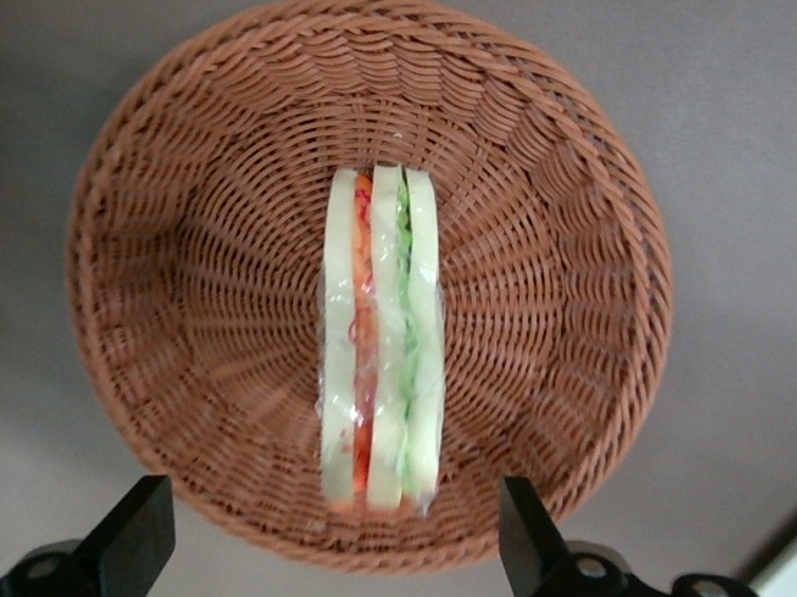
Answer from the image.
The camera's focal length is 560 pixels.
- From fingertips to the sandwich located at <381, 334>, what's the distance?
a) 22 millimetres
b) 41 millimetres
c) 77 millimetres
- c
